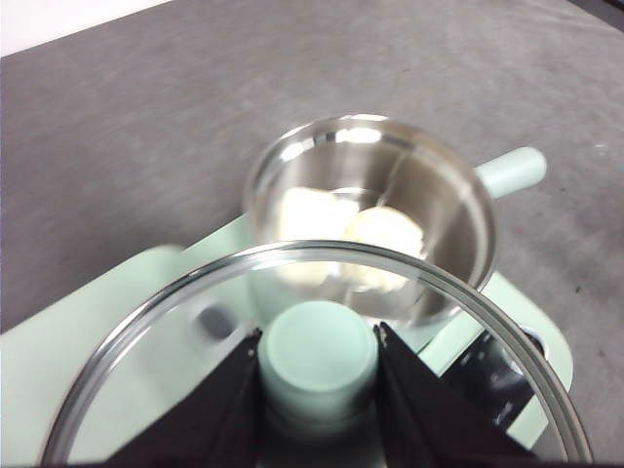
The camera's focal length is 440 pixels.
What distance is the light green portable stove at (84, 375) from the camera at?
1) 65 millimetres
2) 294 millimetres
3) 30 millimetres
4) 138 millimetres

4) 138 millimetres

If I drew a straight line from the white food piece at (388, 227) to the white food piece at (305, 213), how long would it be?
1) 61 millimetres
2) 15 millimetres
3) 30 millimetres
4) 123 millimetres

1) 61 millimetres

